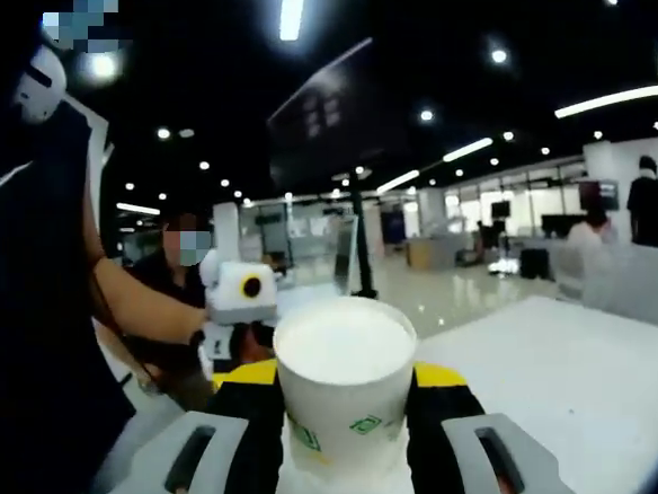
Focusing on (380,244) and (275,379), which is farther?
(380,244)

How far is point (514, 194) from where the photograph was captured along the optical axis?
4.362 meters

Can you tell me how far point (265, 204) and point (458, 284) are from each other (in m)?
5.455

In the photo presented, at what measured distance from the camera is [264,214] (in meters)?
6.747

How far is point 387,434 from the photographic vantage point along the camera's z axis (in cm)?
7.6

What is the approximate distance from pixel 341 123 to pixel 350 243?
1.073ft

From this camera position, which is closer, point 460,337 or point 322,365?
point 322,365

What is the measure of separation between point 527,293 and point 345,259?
3732mm

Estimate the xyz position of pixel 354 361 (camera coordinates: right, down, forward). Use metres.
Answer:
(0.008, 0.039, 0.075)

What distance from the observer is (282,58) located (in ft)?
5.628

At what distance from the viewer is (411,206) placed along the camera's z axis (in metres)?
5.759

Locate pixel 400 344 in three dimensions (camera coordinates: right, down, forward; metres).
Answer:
(0.026, 0.036, 0.080)

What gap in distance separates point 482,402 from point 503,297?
138.17 inches

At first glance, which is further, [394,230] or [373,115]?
[394,230]

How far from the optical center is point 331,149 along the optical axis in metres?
0.633

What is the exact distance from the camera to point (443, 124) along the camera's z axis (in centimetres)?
326.6

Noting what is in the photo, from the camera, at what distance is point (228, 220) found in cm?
683.9
